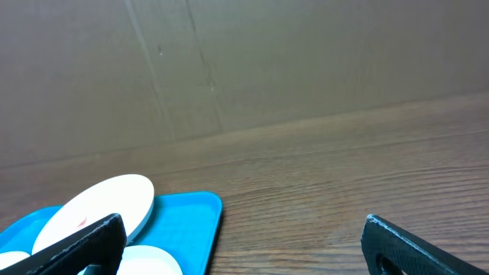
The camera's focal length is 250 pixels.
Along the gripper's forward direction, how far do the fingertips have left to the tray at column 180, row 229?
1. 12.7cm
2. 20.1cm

2. 20.1cm

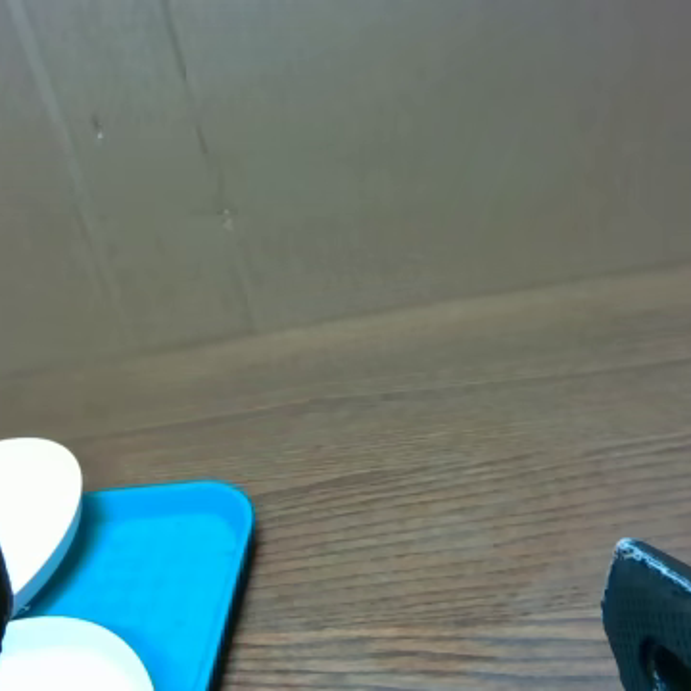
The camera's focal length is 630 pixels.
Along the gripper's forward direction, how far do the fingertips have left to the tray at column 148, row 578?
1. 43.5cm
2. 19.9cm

2. 19.9cm

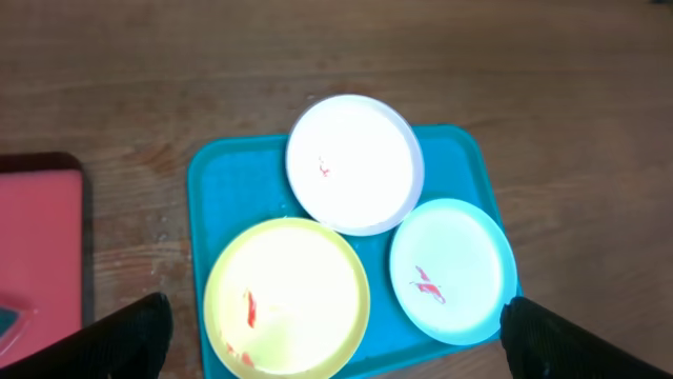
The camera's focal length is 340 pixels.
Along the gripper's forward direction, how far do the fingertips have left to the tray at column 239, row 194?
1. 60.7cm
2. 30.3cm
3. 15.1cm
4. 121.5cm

2. 30.3cm

